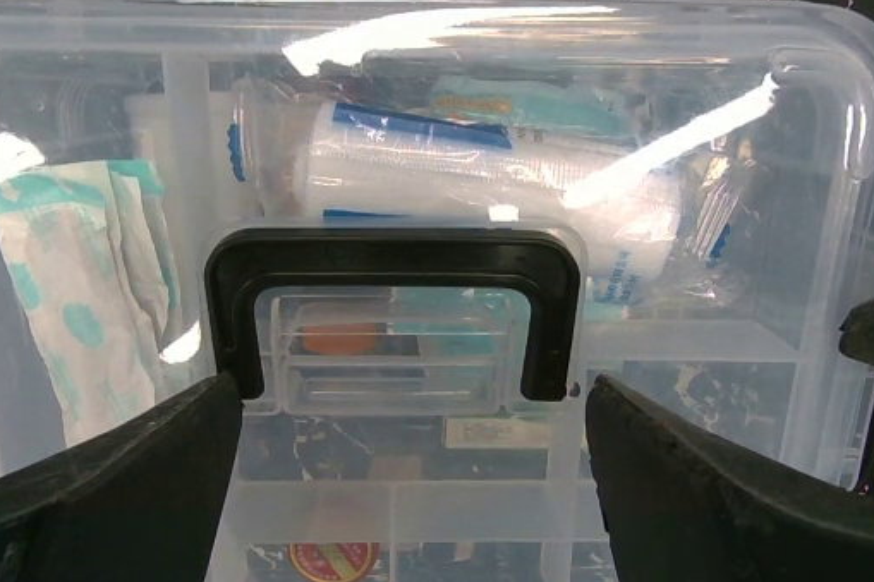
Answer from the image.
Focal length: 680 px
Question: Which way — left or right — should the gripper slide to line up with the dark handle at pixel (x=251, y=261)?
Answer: left

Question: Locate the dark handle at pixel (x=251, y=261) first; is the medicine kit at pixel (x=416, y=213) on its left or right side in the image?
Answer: right

